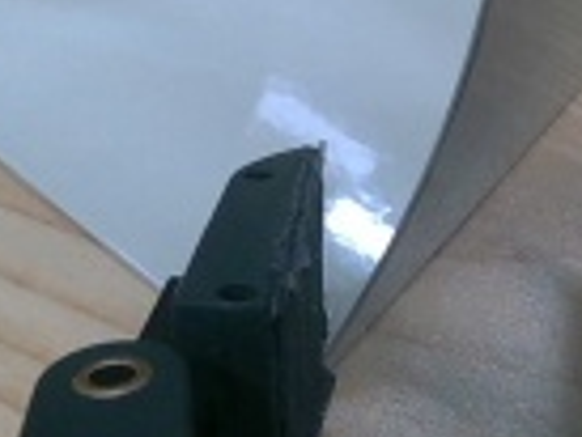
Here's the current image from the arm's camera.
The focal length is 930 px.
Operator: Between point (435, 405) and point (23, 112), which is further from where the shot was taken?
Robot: point (23, 112)
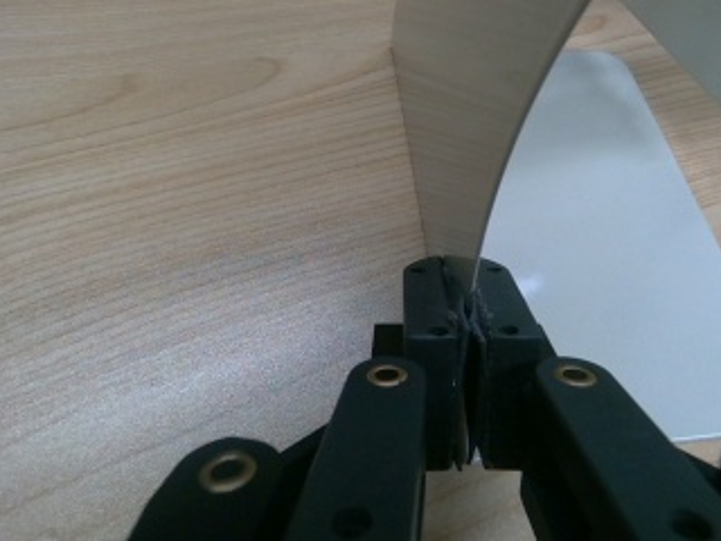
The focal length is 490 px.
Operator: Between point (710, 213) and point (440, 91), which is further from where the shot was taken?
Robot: point (710, 213)
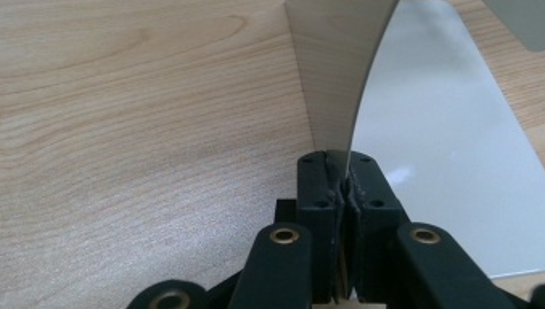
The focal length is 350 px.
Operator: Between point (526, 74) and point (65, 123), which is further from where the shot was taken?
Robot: point (526, 74)
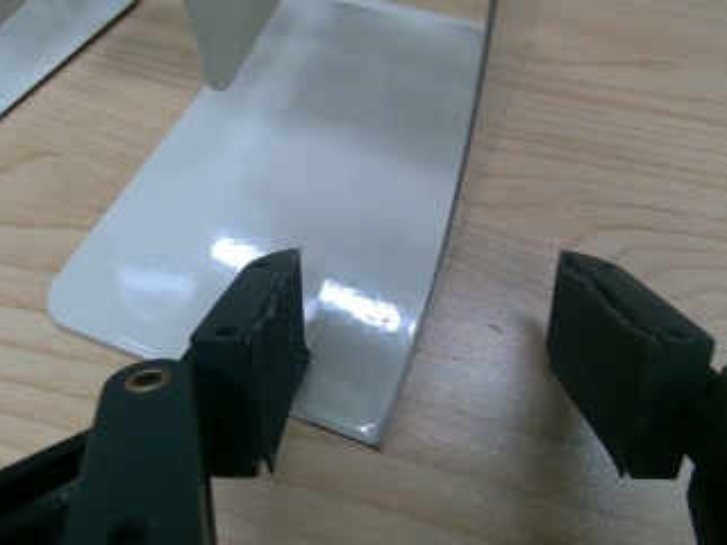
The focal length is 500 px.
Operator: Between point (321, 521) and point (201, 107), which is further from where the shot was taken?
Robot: point (201, 107)
